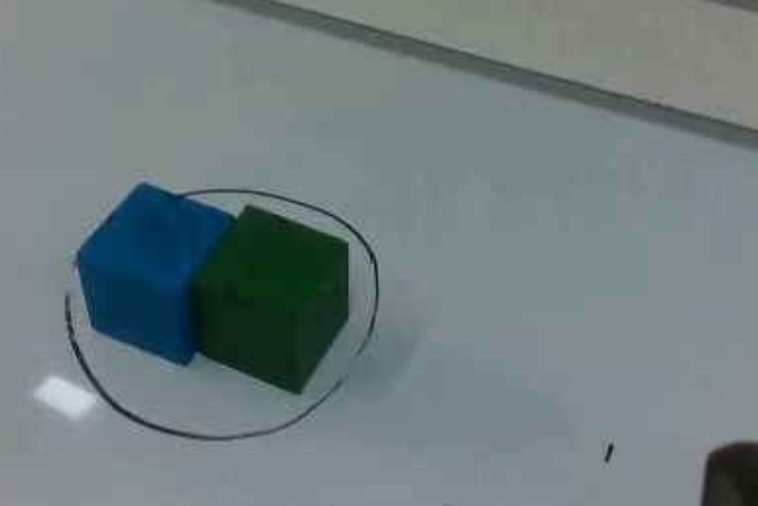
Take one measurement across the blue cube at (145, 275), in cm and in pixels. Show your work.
Real size ≈ 6.7 cm
Opposite edges: (122, 341), (175, 195)
Apparent size = √((175 - 122)² + (341 - 195)²) = 155 px
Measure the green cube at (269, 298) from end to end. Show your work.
Real size ≈ 6.7 cm
Opposite edges: (240, 369), (302, 224)
Apparent size = √((302 - 240)² + (369 - 224)²) = 158 px
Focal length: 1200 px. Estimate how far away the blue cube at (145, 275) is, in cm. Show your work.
Depth = focal length × real size / apparent size = 1200 × 6.7 / 155 = 51.9 cm
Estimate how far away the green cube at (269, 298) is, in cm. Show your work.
Depth = focal length × real size / apparent size = 1200 × 6.7 / 158 = 50.9 cm
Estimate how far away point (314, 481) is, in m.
0.475
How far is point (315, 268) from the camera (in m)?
0.488
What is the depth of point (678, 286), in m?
0.549
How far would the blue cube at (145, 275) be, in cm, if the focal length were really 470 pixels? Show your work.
Depth = focal length × real size / apparent size = 470 × 6.7 / 155 = 20.3 cm
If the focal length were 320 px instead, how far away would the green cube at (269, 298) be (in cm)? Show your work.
Depth = focal length × real size / apparent size = 320 × 6.7 / 158 = 13.6 cm
